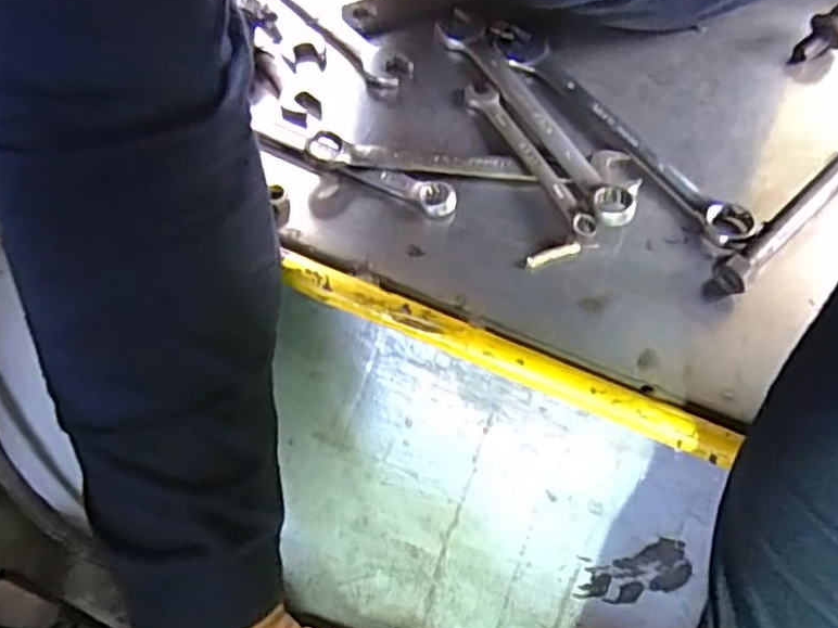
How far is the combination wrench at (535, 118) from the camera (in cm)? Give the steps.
Edges: (441, 18), (631, 220)
True size across the line of sight ≈ 15.0 cm
Size in the image = √((631 - 441)² + (220 - 18)²) = 277 px
Focal length ≈ 740 px
Distance from the camera = focal length · true size / size in the image = 740 · 15.0 / 277 = 40.1 cm
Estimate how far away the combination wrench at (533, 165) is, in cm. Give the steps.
Edges: (469, 85), (593, 236)
True size across the line of sight ≈ 10.2 cm
Size in the image = √((593 - 469)² + (236 - 85)²) = 195 px
Distance from the camera = focal length · true size / size in the image = 740 · 10.2 / 195 = 38.7 cm
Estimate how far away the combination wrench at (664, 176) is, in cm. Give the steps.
Edges: (496, 22), (744, 240)
True size across the line of sight ≈ 17.9 cm
Size in the image = √((744 - 496)² + (240 - 22)²) = 330 px
Distance from the camera = focal length · true size / size in the image = 740 · 17.9 / 330 = 40.1 cm
